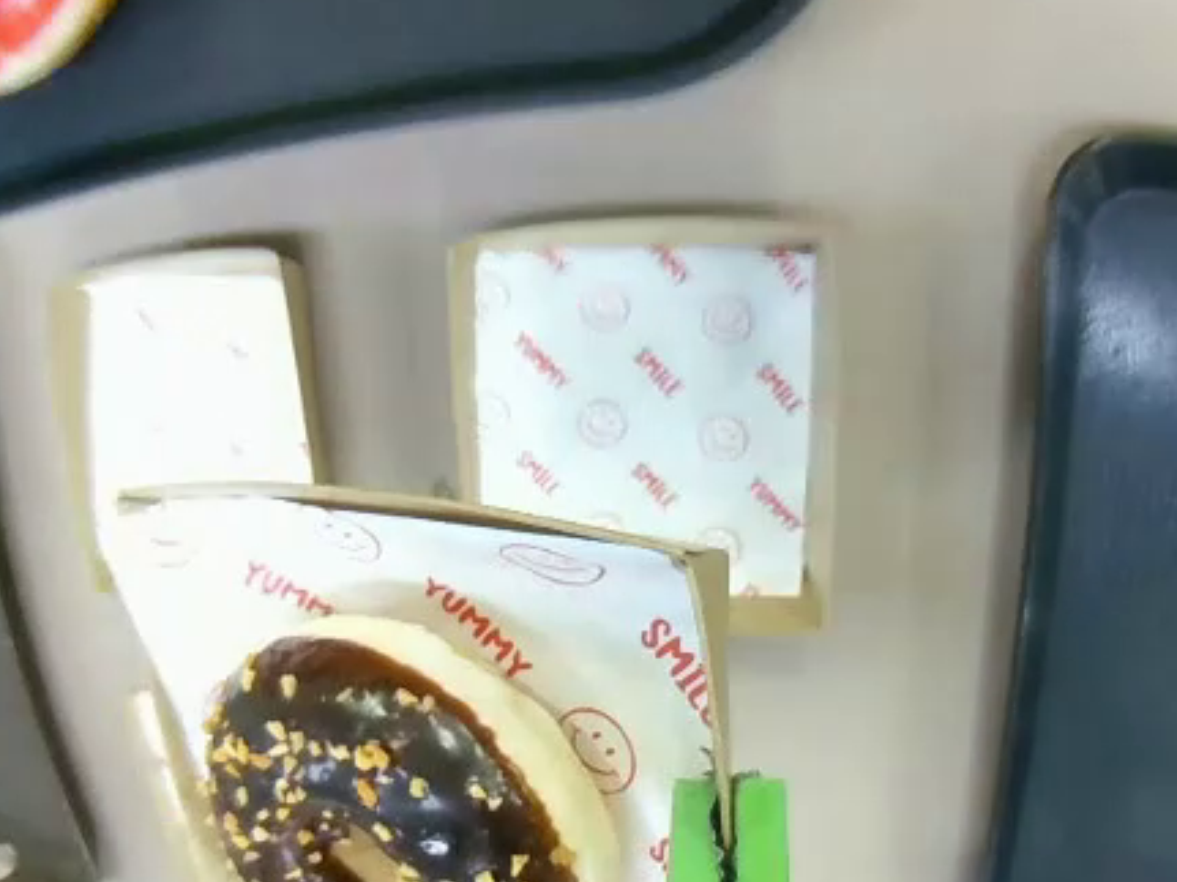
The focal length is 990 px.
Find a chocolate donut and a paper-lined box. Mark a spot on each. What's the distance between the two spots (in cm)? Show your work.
Chocolate donut: pixel (364, 752), depth ≈ 15.5 cm
Paper-lined box: pixel (643, 359), depth ≈ 35.4 cm
Offset in the image plane ≈ 11.2 cm
Depth offset = 35.4 − 15.5 = 19.9 cm
Total distance = √(offset in the image plane² + depth offset²) = √(11.2² + 19.9²) = 22.8 cm
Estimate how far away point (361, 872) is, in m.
0.171
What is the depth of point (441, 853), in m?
0.160
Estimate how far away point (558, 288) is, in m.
0.348
